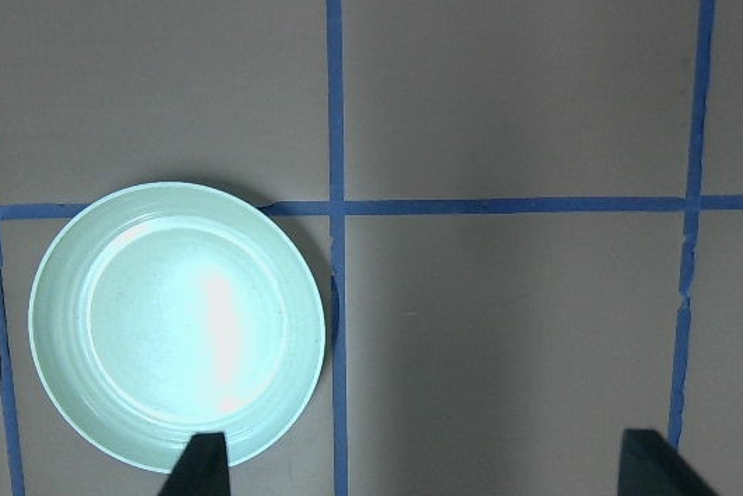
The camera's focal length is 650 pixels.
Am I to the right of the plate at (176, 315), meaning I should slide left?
yep
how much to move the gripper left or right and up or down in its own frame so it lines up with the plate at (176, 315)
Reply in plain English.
Aligning the claw with the plate at (176, 315) in the gripper frame takes 155 millimeters to the left and 37 millimeters down.
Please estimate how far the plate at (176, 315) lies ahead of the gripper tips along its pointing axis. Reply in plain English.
The approach depth from the fingertips to the plate at (176, 315) is about 285 millimeters.
